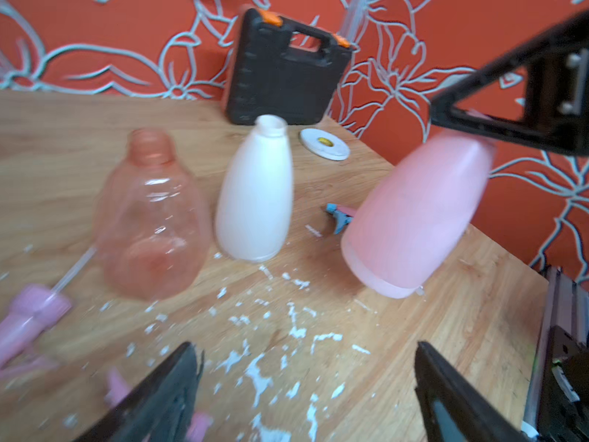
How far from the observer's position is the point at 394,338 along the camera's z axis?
0.268 meters

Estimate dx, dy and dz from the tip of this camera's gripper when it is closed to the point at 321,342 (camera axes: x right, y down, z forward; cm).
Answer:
(2.2, 6.3, 14.6)

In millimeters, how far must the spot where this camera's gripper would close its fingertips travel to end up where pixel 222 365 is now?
141

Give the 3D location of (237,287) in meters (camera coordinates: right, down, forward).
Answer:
(-0.057, 0.063, 0.260)

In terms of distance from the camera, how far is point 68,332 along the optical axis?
0.641ft

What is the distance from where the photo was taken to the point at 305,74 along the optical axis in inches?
20.26

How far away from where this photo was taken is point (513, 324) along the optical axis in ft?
1.109

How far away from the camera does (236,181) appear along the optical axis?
23.6 centimetres

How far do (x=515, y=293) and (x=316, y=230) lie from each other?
0.350 meters

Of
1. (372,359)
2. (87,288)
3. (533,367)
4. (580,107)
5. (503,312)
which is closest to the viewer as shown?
(580,107)

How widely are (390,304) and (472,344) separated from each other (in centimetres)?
10.9

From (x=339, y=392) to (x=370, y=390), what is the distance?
0.031 meters

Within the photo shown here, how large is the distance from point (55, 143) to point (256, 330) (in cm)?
34.1

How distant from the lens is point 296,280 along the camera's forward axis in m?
0.286

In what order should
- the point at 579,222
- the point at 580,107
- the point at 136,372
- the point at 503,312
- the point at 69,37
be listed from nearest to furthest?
the point at 580,107
the point at 136,372
the point at 503,312
the point at 69,37
the point at 579,222

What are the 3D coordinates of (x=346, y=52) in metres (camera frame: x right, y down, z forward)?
(0.117, -0.351, 0.534)

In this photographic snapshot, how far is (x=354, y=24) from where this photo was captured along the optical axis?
2.334 feet

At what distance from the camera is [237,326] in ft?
0.763

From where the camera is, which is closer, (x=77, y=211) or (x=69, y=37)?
(x=77, y=211)

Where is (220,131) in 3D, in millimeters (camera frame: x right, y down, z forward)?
(-139, -160, 477)

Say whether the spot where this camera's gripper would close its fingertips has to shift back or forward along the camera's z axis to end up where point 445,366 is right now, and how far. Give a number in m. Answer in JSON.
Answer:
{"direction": "back", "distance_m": 0.018}

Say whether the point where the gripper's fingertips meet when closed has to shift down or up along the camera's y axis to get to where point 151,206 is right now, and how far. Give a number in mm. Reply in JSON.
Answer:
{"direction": "up", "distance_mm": 58}

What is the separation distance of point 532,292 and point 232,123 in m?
0.627

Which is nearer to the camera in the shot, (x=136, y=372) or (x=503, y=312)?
(x=136, y=372)

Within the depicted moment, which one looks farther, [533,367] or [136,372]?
[533,367]

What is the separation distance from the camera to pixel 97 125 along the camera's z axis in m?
0.381

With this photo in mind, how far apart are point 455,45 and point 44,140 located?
0.769m
